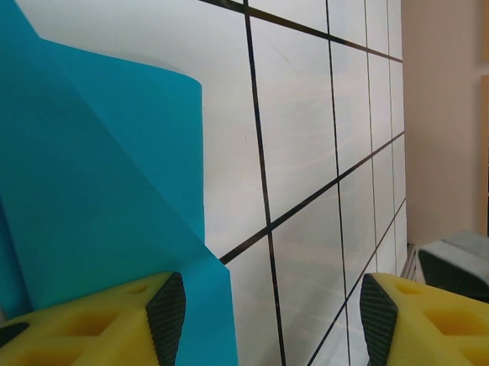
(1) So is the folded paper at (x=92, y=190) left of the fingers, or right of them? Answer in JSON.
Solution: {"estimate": "left"}
